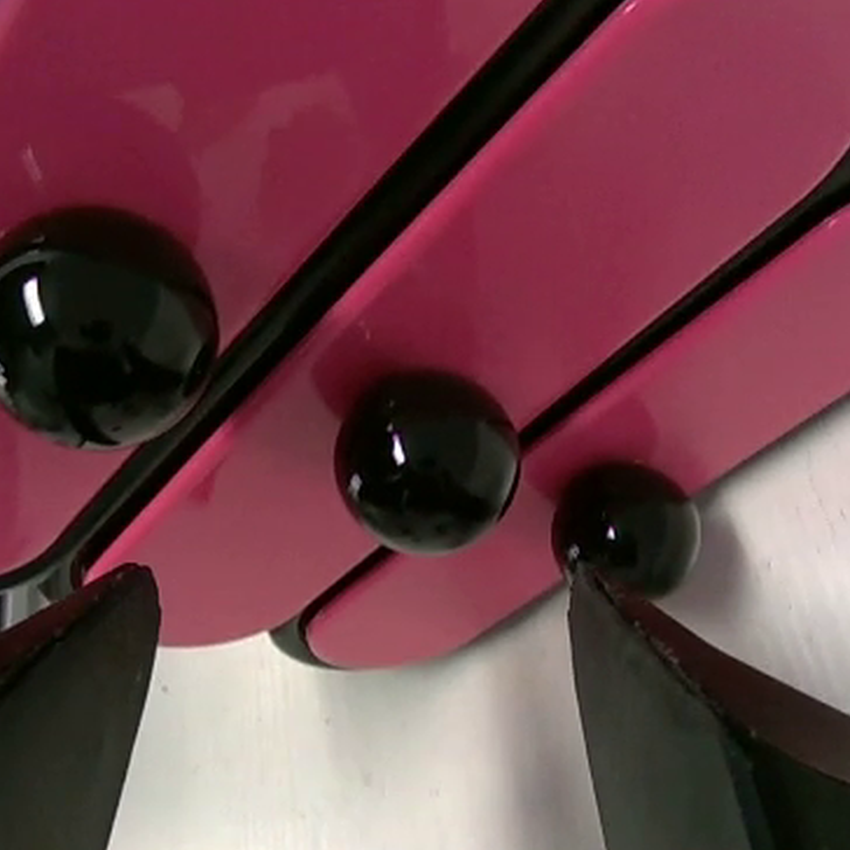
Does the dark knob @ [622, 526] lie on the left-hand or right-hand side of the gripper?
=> Right.
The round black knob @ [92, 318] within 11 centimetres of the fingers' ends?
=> Yep.
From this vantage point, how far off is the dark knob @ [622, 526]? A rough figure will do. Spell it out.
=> Eighteen centimetres.
